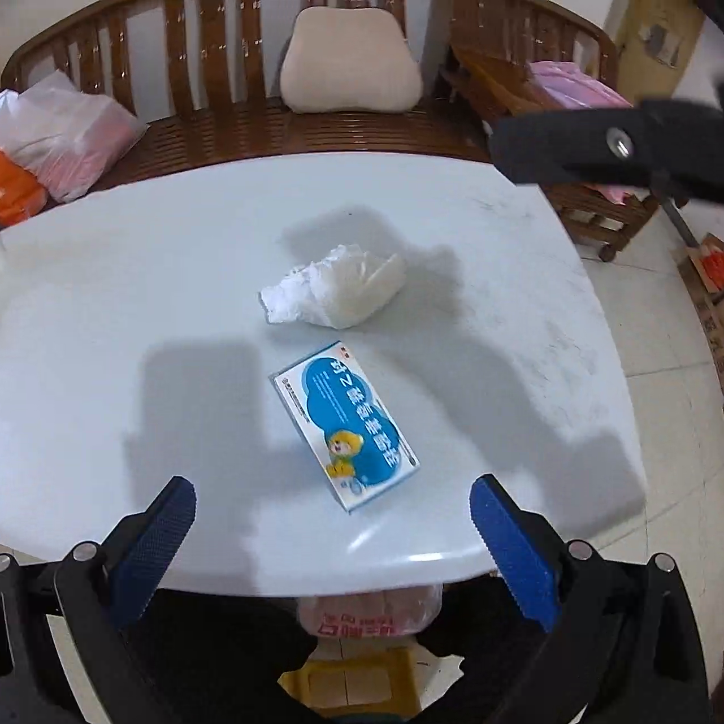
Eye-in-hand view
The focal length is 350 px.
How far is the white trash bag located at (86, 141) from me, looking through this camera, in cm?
56.2 cm

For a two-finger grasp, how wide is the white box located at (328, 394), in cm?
5.9 cm

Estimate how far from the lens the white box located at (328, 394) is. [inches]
9.8 in

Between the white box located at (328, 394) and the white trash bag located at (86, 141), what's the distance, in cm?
95.0 cm

